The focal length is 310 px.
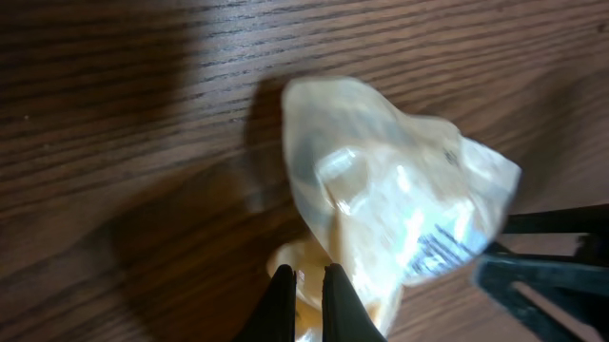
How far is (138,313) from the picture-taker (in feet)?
0.44

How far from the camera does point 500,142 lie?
17.6cm

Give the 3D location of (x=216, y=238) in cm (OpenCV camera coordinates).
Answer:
(-3.9, 2.9, 13.3)

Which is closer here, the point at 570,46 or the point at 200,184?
the point at 200,184

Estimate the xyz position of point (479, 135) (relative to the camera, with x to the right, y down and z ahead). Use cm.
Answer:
(9.4, -2.0, 16.7)

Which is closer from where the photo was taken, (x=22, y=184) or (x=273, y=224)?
(x=22, y=184)

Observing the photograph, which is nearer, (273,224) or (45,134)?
(45,134)

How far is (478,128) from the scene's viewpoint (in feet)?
0.54

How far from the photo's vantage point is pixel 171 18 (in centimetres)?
9.6

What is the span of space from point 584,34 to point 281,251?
0.20 metres

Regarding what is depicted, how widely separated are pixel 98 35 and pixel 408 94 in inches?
4.70

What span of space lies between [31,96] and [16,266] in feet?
0.20

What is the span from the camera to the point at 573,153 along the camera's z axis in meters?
0.21

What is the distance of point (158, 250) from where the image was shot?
4.95 inches

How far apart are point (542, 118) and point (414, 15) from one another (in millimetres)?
115

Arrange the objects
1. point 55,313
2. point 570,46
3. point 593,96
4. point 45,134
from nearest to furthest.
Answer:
point 45,134 < point 55,313 < point 570,46 < point 593,96

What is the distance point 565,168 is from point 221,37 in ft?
0.78

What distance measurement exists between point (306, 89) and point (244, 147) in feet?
0.11

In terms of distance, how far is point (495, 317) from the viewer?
26.4cm

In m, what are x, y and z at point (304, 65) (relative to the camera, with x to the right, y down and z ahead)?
(-0.001, -0.041, 0.117)

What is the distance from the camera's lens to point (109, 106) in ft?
0.33

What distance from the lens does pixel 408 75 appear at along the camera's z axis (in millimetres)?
136

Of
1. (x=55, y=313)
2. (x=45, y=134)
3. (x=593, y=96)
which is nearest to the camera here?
(x=45, y=134)
